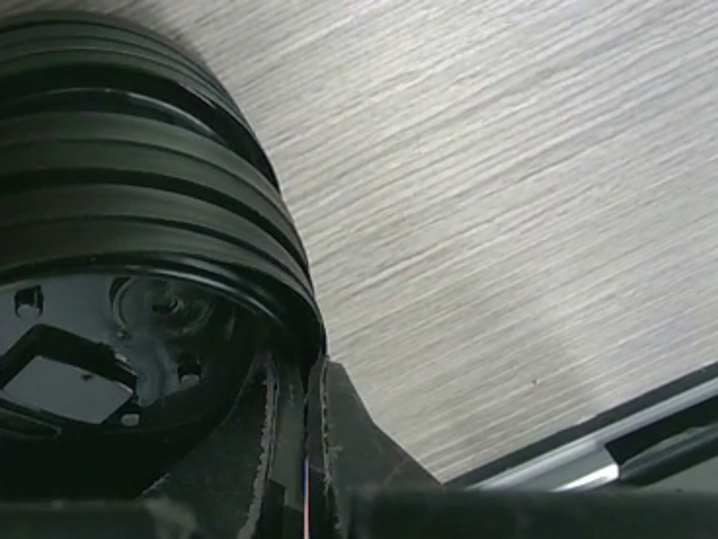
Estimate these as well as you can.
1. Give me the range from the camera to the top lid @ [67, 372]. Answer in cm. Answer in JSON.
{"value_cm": 14.8}
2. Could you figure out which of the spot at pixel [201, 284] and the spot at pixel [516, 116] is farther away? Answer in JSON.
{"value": "spot at pixel [516, 116]"}
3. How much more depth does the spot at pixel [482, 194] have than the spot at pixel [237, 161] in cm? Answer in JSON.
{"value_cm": 9.2}
